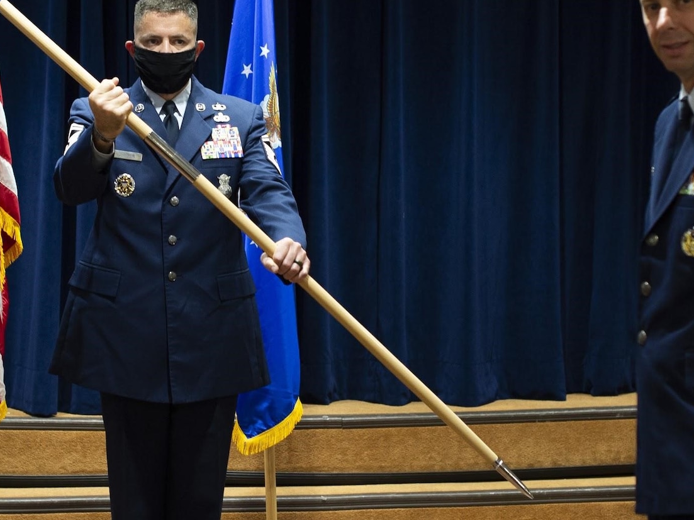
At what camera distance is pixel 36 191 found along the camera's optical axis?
3.98 meters

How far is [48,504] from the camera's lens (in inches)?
135

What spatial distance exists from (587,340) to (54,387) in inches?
82.3

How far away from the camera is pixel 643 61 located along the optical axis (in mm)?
4736

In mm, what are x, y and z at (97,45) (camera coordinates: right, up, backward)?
(-893, 771, -4024)

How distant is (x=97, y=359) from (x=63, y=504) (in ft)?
3.54

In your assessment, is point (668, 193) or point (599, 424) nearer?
point (668, 193)

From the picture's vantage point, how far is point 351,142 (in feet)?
14.5

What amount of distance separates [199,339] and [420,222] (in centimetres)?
204

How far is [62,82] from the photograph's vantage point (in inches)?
160

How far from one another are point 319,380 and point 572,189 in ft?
4.24

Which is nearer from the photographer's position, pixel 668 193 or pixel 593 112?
pixel 668 193

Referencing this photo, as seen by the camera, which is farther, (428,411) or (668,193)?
(428,411)

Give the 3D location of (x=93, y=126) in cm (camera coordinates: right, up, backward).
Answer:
(-57, 30, -251)

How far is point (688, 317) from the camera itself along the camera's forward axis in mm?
1901

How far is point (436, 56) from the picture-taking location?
4484 millimetres

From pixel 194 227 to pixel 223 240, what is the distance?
0.27 ft

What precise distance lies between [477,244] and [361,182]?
50 cm

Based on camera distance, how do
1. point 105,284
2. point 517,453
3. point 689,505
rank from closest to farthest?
point 689,505
point 105,284
point 517,453

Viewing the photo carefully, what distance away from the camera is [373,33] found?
443 cm

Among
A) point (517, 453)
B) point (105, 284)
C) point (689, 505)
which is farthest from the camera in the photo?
point (517, 453)

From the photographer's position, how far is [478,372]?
4.33 m

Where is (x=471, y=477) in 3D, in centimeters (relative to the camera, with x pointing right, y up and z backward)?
(42, -73, -395)
